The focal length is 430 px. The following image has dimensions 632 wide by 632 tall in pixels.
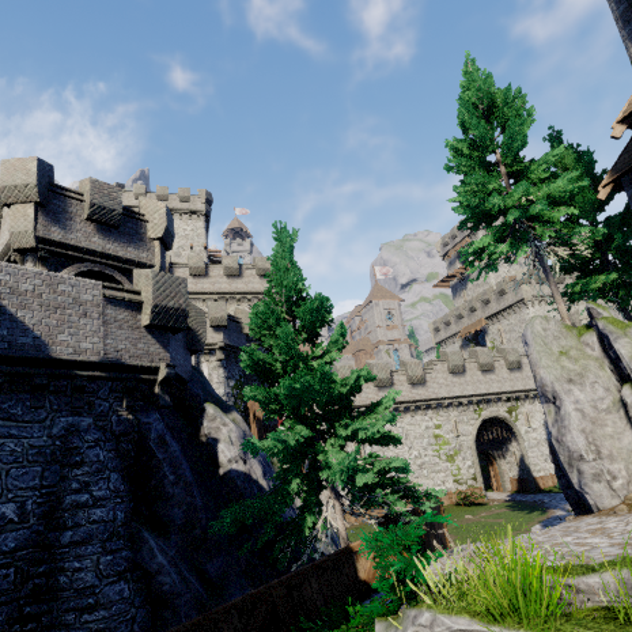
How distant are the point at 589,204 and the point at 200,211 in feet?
147

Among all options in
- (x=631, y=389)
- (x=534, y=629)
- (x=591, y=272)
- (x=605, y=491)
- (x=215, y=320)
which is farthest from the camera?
(x=215, y=320)

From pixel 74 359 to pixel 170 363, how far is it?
2884mm

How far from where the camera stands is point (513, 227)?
59.2 ft

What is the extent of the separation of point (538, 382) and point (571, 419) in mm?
1673

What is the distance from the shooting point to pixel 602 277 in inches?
758

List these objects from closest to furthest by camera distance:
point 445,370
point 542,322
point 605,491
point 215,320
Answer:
point 605,491 < point 542,322 < point 215,320 < point 445,370

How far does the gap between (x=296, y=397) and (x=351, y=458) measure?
2.57m

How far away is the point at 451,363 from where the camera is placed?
3590 cm

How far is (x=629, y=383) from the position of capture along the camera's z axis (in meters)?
11.8

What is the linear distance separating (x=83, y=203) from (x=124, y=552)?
14.1m

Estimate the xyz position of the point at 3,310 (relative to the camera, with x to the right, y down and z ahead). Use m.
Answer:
(-8.10, -0.11, 11.36)

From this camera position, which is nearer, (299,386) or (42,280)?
(299,386)

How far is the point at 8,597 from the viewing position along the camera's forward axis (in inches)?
387

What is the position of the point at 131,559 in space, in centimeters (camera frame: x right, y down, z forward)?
(-476, 629, 1081)

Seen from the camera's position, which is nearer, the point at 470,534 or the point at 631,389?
the point at 631,389

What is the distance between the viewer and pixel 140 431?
43.7ft

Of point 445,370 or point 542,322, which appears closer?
point 542,322

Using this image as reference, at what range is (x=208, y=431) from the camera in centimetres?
1495

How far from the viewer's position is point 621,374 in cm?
1247

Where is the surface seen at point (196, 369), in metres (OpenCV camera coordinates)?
(-5.06, 2.29, 18.33)

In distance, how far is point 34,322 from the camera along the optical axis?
465 inches

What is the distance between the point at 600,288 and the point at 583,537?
54.2 ft
